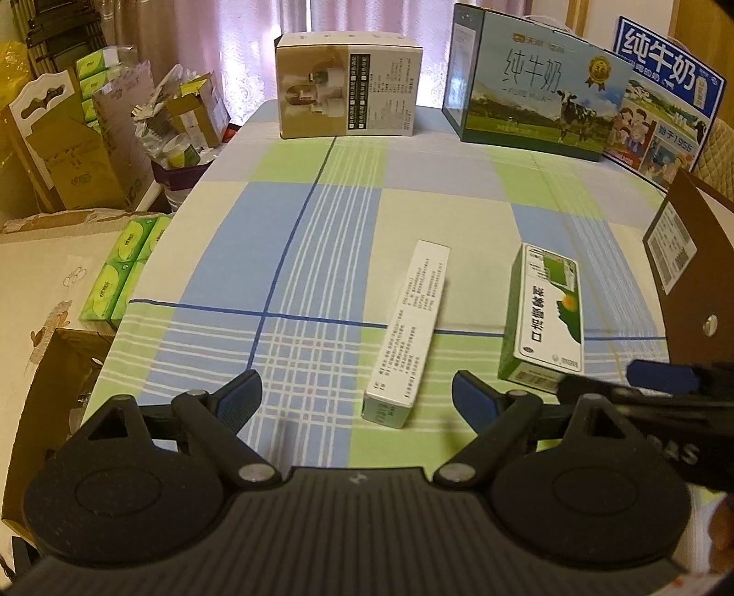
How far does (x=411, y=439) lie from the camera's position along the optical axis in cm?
19.1

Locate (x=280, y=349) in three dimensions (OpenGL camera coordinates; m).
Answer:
(-0.054, -0.039, -0.229)

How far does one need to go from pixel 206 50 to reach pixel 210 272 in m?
1.39

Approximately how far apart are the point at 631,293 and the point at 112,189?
1.15 metres

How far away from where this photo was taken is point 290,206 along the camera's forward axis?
1.082 feet

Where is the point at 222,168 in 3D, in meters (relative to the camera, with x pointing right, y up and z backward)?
(-0.167, 0.152, -0.379)

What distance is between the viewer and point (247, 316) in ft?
0.81

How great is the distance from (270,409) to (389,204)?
0.748ft

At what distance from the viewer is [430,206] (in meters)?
0.34

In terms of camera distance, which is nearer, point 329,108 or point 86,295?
point 329,108

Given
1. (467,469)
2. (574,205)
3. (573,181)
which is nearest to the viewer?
(467,469)

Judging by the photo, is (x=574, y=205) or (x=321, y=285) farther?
(x=574, y=205)

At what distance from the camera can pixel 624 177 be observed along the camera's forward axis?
1.445 ft

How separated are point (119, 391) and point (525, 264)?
0.32 meters

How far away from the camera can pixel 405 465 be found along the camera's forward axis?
181 millimetres

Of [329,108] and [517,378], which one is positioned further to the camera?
[329,108]

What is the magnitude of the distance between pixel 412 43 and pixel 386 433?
0.44 m

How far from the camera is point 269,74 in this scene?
1.19m

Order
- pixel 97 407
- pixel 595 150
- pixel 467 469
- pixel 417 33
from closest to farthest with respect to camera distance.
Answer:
pixel 467 469, pixel 97 407, pixel 595 150, pixel 417 33

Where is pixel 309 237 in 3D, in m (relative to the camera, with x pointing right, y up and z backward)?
(-0.044, 0.049, -0.302)

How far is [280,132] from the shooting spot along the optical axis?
1.371 feet

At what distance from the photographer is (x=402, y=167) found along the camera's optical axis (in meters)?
0.39

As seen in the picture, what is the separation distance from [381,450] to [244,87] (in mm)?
1509
